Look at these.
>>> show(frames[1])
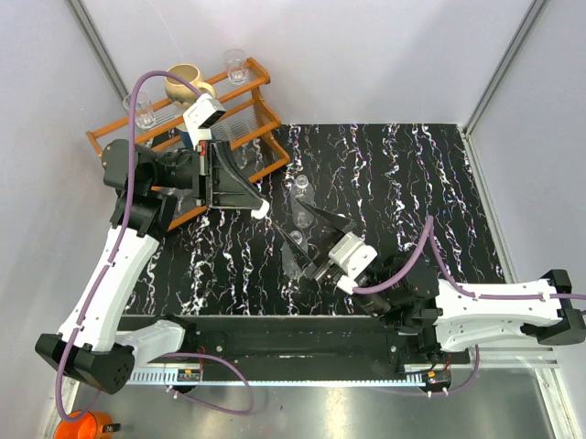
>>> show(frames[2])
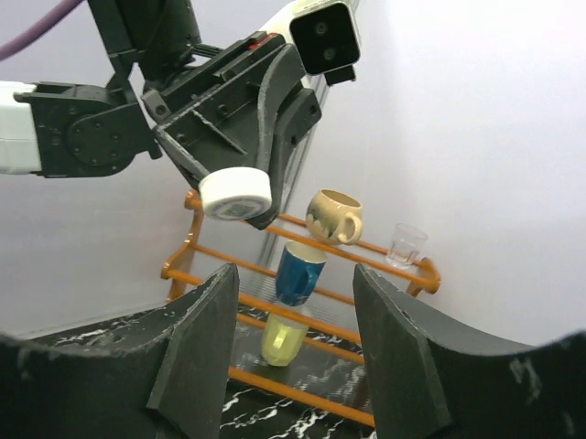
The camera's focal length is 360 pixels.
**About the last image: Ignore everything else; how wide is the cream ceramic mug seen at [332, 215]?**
10.1 cm

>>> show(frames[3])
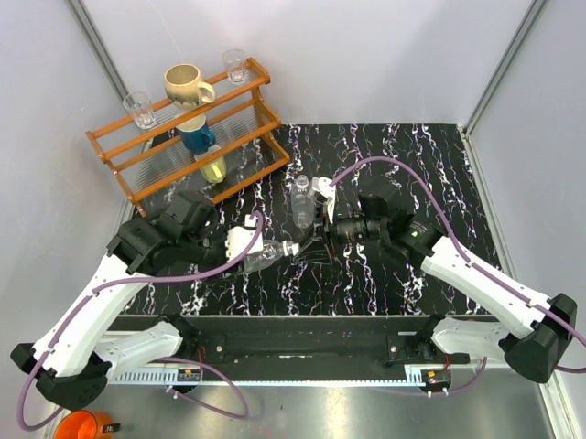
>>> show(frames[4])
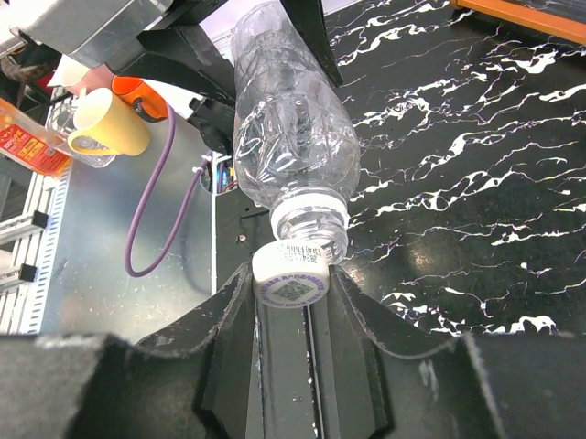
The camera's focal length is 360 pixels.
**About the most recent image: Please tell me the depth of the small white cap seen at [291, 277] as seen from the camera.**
12.5 cm

